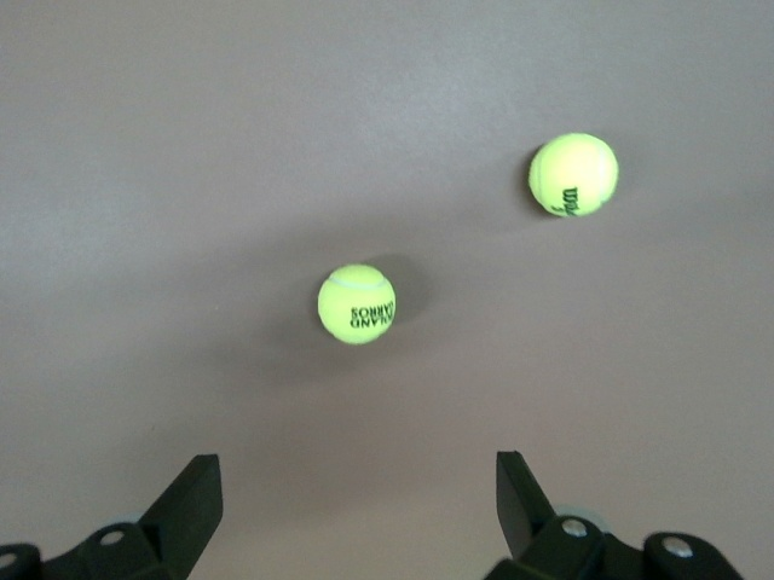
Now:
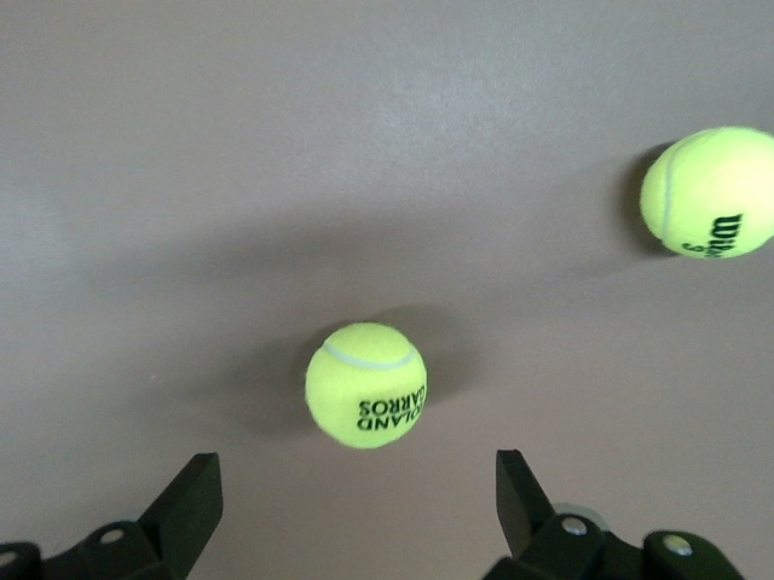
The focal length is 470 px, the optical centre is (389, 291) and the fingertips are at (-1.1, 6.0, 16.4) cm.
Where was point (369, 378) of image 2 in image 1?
[356, 295]
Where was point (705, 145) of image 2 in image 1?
[557, 145]
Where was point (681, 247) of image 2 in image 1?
[551, 208]
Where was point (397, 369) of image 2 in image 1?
[374, 289]
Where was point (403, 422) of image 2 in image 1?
[379, 323]
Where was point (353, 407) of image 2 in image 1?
[347, 312]
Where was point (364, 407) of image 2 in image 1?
[354, 312]
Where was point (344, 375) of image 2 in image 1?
[341, 293]
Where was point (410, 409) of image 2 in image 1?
[383, 314]
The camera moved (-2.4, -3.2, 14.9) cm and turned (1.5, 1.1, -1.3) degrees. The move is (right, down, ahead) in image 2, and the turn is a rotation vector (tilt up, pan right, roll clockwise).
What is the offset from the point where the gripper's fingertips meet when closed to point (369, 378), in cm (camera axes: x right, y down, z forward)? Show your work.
Same point in image 1: (356, 295)
Lens distortion: small
With the camera's turn undone = (356, 295) rotated by (-1.5, -1.1, 1.3) degrees = (347, 306)
Parallax in y = 306 − 378 = -72 px
Pixels from centre = 306 − 291 = 15 px
Depth = (focal length × move down − pixels from centre × move ahead) / parallax = (470 × (-3.2) − 15 × 14.9) / (-72) = (-1504 − 223.5) / (-72) = -1727.5 / (-72) = 24.0 cm
Right of the camera = (x − centre x) × depth / focal length = (369 − 389) × 24.0 / 470 = -1.0 cm
Down from the camera = (y − centre y) × depth / focal length = (378 − 291) × 24.0 / 470 = 4.4 cm
From the fingertips = (right, down, depth) − fingertips = (-1.0, 4.4, 24.0) − (-1.1, 6.0, 16.4) = (0.1, -1.6, 7.6) cm
Between the fingers? no
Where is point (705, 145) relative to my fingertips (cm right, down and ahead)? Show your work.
Same point in image 1: (557, 145)
Lens distortion: small
With the camera's turn undone = (557, 145) rotated by (-1.5, -1.1, 1.3) degrees = (549, 163)
Parallax in x = 549 − 705 = -156 px
Pixels from centre = 549 − 389 = 160 px
Depth = (focal length × move right − pixels from centre × move ahead) / parallax = (470 × (-2.4) − 160 × 14.9) / (-156) = (-1128 − 2384) / (-156) = -3512 / (-156) = 22.5 cm
Right of the camera ≈ 15.3 cm
Down from the camera ≈ -7.1 cm
From the fingertips = (right, down, depth) − fingertips = (15.3, -7.1, 22.5) − (-1.1, 6.0, 16.4) = (16.4, -13.1, 6.1) cm
Between the fingers? no
